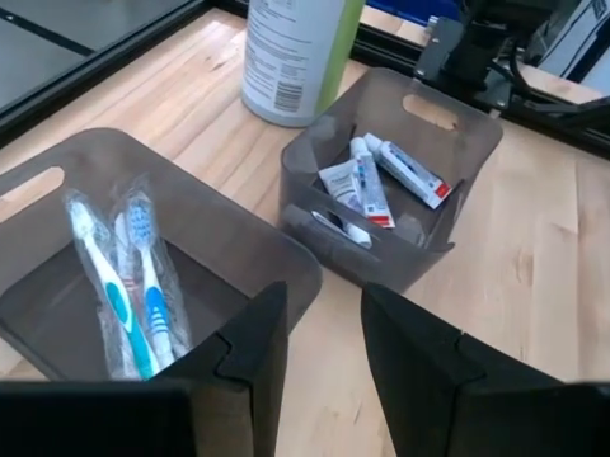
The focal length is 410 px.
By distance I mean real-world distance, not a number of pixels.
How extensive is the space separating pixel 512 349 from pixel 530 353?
1.5cm

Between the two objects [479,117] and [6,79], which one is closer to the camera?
[479,117]

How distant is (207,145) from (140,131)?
0.219 feet

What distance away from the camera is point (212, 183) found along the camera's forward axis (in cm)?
37.7

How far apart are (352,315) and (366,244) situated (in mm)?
61

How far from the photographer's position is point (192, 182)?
0.881ft

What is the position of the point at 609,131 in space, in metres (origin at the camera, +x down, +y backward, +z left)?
(-0.123, -0.534, -0.386)

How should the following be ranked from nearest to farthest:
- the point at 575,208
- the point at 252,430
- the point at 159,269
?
1. the point at 252,430
2. the point at 159,269
3. the point at 575,208

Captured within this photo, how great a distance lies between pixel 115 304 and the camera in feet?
0.793

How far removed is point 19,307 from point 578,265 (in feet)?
1.561

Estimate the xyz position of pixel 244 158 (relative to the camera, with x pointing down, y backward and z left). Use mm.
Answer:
(-70, -406, 60)

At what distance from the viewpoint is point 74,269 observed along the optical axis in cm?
29.1

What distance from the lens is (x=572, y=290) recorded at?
381 mm

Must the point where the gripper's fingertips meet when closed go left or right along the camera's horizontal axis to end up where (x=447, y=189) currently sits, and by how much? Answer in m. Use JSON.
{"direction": "right", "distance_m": 0.137}

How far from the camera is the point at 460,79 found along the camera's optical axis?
53.4 cm

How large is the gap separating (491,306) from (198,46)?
0.445m

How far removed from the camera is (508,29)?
0.485m

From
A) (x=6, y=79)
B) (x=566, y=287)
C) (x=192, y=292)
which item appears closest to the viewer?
(x=192, y=292)

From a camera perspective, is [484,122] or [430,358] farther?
[484,122]

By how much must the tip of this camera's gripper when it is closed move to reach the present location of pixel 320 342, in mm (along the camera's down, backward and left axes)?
(63, -190, -5)

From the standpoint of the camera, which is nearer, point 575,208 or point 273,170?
point 273,170

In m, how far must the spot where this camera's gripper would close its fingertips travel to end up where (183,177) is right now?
0.189

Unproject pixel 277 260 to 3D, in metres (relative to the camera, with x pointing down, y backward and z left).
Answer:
(0.022, -0.279, 0.019)

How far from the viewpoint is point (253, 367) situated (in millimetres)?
63

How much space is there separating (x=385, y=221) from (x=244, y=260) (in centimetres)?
14.5

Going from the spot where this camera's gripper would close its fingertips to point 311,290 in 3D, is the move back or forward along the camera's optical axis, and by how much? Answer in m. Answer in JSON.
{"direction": "forward", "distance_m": 0.165}

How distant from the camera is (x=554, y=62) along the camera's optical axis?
67.83 inches
